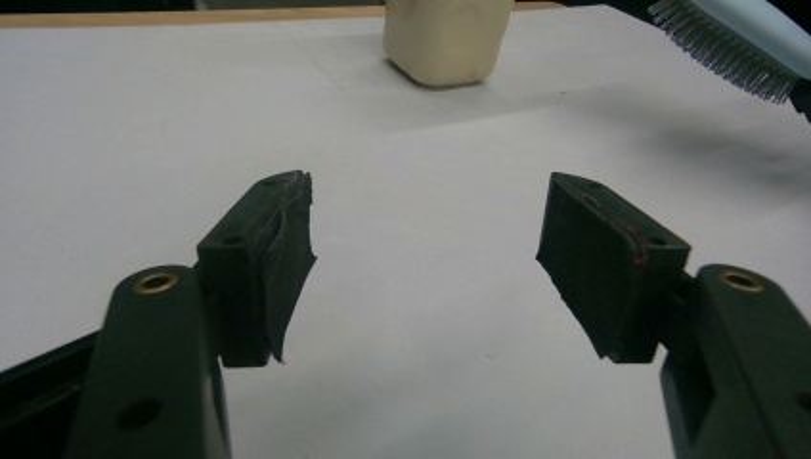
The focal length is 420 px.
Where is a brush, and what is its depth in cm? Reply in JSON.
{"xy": [737, 48], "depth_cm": 28.0}
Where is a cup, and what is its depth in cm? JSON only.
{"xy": [444, 37], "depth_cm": 30.7}
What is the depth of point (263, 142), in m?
0.252
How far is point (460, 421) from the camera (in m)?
0.145
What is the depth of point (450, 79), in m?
0.336
